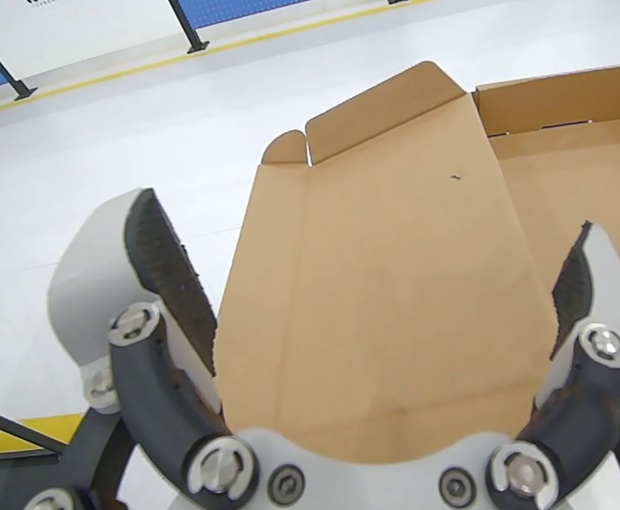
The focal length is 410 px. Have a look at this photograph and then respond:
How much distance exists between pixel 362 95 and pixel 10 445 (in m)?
1.41

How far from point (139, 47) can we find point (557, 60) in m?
3.01

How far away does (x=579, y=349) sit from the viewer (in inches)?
3.10

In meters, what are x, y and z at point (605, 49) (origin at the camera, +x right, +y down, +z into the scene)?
(1.299, -0.901, 1.508)

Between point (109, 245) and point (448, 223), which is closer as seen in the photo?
point (109, 245)

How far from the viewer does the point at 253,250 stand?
416 mm

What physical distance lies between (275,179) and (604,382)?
43.1 centimetres

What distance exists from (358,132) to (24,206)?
227.5 centimetres

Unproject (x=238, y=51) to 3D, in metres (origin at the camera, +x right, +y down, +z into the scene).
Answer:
(-0.504, -1.392, 2.693)

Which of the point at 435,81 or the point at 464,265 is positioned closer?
the point at 464,265

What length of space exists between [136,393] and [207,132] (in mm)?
2184

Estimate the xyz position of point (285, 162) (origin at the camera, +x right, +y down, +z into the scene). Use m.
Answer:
(-0.030, -0.112, 0.491)

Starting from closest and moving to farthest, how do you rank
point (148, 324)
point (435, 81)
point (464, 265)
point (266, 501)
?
point (266, 501) < point (148, 324) < point (464, 265) < point (435, 81)

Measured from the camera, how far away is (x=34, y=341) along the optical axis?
1546mm

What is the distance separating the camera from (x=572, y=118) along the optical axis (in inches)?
16.19

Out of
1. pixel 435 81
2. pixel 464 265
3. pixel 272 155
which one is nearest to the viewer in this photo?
pixel 464 265

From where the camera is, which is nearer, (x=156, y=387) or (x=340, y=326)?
(x=156, y=387)

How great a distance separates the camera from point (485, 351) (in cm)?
24.2

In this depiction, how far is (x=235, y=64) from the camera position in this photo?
2.56m

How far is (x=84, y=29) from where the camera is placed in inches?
118.83

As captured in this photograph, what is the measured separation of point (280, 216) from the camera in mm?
434

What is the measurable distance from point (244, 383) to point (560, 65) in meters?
1.91

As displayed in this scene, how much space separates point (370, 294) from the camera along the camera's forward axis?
0.32m
